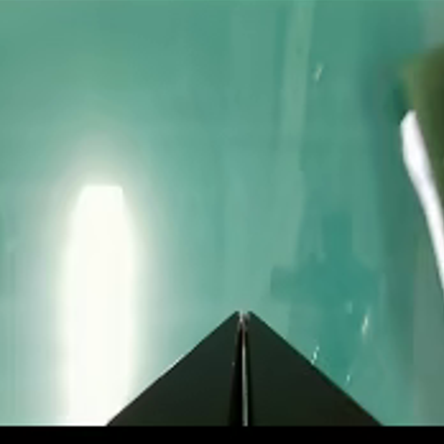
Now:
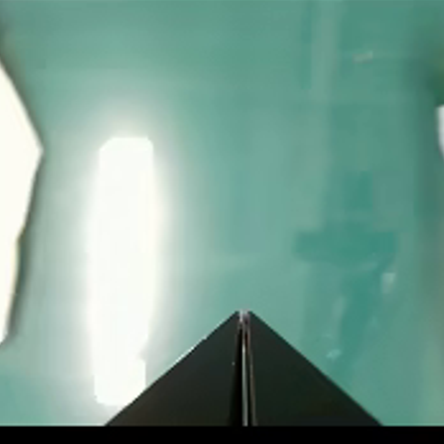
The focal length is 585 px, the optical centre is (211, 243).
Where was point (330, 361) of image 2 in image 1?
hidden
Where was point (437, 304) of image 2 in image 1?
[405, 326]
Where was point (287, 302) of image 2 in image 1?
hidden
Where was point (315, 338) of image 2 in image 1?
hidden
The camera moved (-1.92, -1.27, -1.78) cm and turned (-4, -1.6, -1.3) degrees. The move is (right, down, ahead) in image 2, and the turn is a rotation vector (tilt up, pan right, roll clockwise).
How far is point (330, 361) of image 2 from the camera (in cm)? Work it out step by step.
Match in image 1: hidden, so can't triangulate
Depth ≈ 45.8 cm
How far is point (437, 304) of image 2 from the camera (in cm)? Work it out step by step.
Match in image 1: (405, 326)
Lens distortion: small
Without the rotation = (405, 326) rotated by (4, 1.6, 1.3) degrees = (420, 290)
Disparity in x = 420 − 437 = -17 px
Pixels from centre = 420 − 211 = 209 px
Depth = (focal length × move right − pixels from centre × move ahead) ÷ disparity = (585 × (-1.92) − 209 × (-1.78)) ÷ (-17) = (-1123.2 − (-372.02)) ÷ (-17) = -751.18 ÷ (-17) = 44.2 cm
